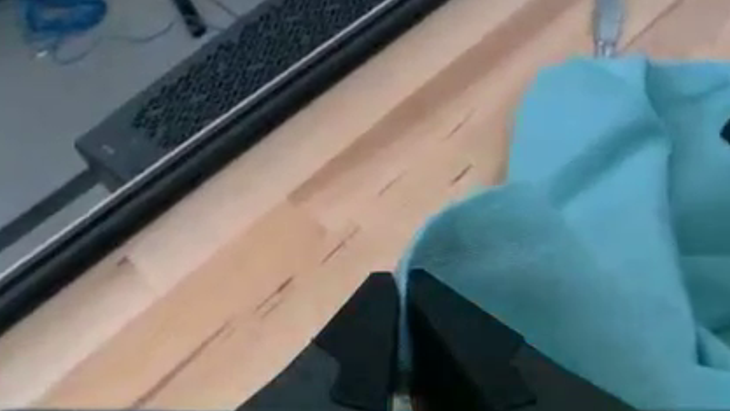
1. Depth to the spot at pixel x=597, y=119, please. A rough figure will do. Don't use digits.
Thirty-three centimetres
2. Depth estimate for the spot at pixel x=480, y=62, please. A rough figure will do. Don't use digits.
Forty-three centimetres
3. For the log: distance between the spot at pixel x=265, y=39 and the spot at pixel x=480, y=62? A rough figure will do. Don't use digits.
Forty-six centimetres
4. depth of the spot at pixel x=265, y=39
A rough figure will do. Don't use digits.
Eighty-one centimetres
5. Depth to the spot at pixel x=414, y=97, please. A rough figure will do. Don't use digits.
Forty-two centimetres
6. Along the viewing direction, how far away is the spot at pixel x=195, y=217? A rough figure will do. Don't use digits.
Thirty-seven centimetres
7. Please tell me the depth of the spot at pixel x=414, y=319 as seen from the camera. A rough figure will do. Don't use digits.
Nine centimetres
